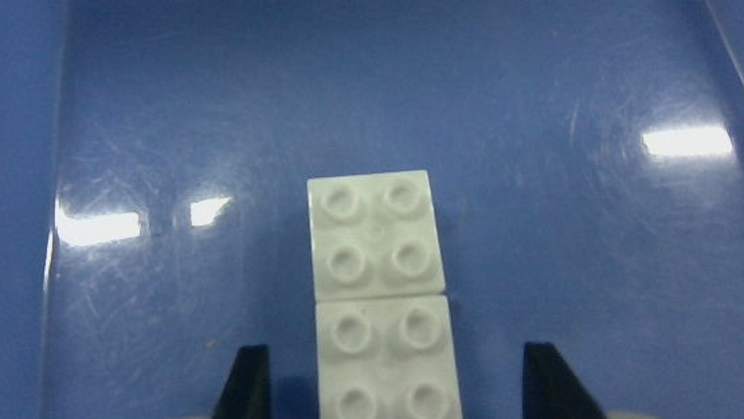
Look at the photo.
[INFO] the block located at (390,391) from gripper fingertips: 0.02 metres
